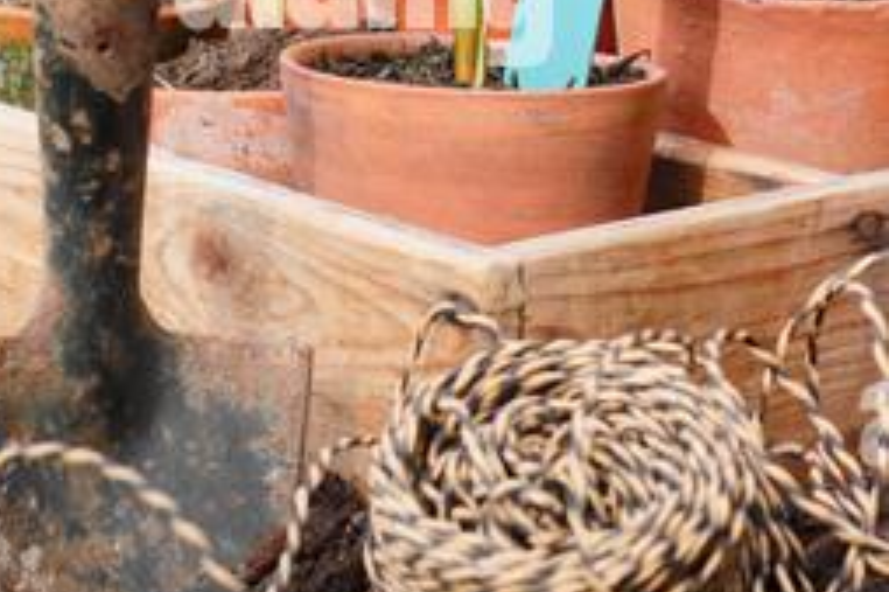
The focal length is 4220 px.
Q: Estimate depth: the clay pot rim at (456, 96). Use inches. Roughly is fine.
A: Maybe 36 in.
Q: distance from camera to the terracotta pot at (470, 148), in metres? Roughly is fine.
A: About 0.92 m from the camera.
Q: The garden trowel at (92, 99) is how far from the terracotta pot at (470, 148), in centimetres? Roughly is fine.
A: Approximately 10 cm.
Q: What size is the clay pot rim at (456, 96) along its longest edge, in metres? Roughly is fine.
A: 0.09 m, roughly.
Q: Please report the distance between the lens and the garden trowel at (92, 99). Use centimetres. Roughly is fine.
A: The camera is 86 cm from the garden trowel at (92, 99).
